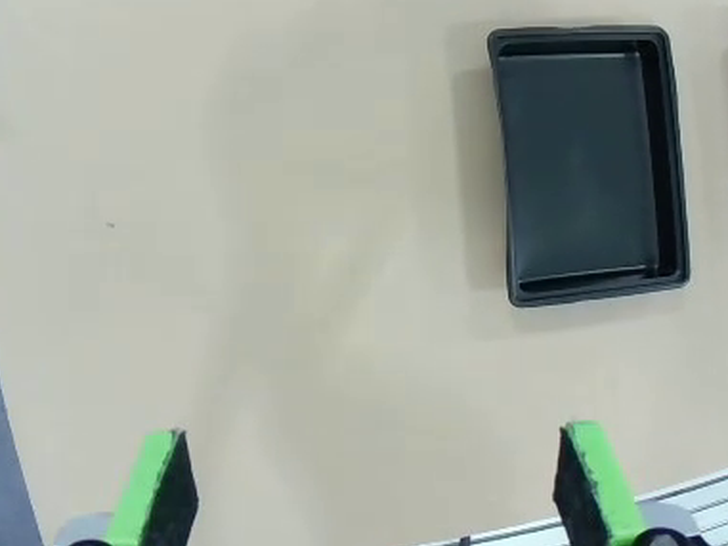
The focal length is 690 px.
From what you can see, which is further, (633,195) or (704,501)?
(704,501)

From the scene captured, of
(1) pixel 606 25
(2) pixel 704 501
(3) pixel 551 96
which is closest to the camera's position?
(1) pixel 606 25

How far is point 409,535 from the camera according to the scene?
0.505m

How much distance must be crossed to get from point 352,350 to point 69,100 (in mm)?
273

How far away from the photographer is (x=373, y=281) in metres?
0.482

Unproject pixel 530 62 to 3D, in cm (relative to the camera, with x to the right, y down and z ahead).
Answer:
(12.0, -15.1, 47.0)

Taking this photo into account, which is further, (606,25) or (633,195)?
(633,195)

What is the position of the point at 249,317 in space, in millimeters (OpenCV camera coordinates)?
(-81, 32, 480)

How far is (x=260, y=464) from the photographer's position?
0.492 metres

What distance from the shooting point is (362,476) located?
19.57 inches

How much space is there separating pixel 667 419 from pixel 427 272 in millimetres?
233

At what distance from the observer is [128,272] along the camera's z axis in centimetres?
47.1

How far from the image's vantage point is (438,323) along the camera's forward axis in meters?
0.488

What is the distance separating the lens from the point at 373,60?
0.465m

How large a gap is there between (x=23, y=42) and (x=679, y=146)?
48.8 cm

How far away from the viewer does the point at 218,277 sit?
18.71 inches

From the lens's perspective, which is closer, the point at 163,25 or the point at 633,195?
the point at 163,25

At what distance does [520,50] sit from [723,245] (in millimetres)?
225

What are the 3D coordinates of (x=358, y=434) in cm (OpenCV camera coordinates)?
(-0.4, 11.8, 49.3)

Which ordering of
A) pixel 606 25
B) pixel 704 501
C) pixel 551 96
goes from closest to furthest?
1. pixel 606 25
2. pixel 551 96
3. pixel 704 501

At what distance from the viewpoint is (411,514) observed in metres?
0.503

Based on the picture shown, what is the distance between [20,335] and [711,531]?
2.369 feet

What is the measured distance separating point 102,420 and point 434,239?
28.0 centimetres
